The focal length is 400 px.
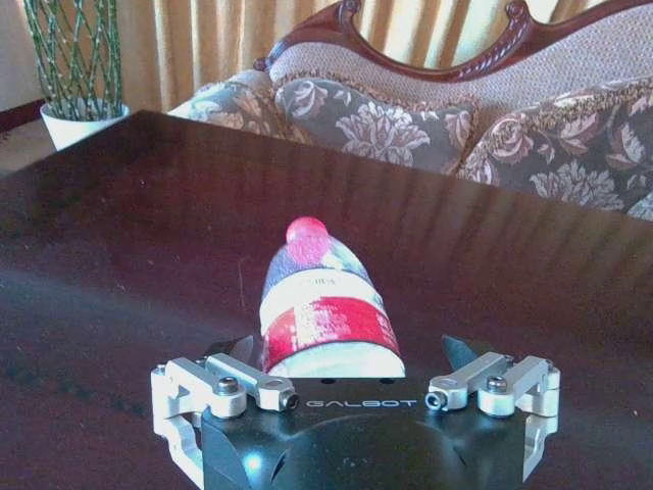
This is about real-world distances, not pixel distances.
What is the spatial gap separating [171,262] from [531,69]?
1.52 m

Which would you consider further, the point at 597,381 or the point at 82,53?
the point at 82,53

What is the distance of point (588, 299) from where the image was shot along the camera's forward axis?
332 millimetres

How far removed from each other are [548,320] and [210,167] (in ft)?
1.13

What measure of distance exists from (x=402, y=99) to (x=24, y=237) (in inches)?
54.05

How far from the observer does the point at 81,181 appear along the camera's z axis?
0.37m

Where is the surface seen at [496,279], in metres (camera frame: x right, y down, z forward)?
(0.141, 0.025, 0.338)

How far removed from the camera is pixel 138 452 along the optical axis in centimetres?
19.0

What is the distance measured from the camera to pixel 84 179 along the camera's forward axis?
373 millimetres

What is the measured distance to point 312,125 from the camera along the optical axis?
1.35 m

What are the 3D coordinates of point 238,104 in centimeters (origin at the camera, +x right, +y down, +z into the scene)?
(-28.4, -45.5, 125.5)

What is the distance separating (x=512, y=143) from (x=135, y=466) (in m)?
1.36

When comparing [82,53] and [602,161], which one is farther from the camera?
[82,53]

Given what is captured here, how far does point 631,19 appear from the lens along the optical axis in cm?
128.7

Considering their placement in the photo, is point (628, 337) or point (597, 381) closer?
point (597, 381)

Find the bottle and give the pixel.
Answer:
(323, 316)

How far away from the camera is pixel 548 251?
1.257ft

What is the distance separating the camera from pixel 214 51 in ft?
6.95
